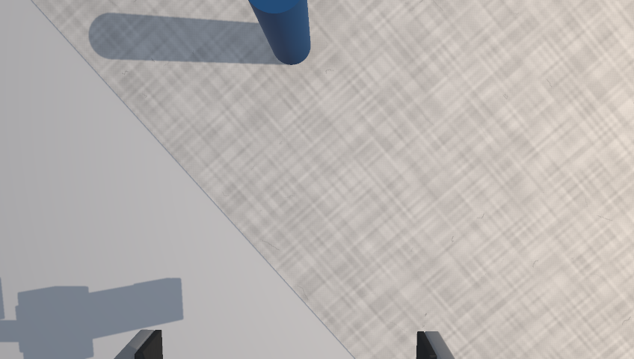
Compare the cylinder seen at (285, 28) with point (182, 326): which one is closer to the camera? The cylinder seen at (285, 28) is nearer.
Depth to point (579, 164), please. It's roughly 23.3 cm from the lens.
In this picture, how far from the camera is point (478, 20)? I'd estimate 22.6 cm.
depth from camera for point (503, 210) I'd say 23.6 cm.
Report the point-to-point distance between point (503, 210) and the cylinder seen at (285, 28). Straight line: 16.8 cm.
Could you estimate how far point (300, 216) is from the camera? 23.6 cm.
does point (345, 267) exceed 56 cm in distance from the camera No.
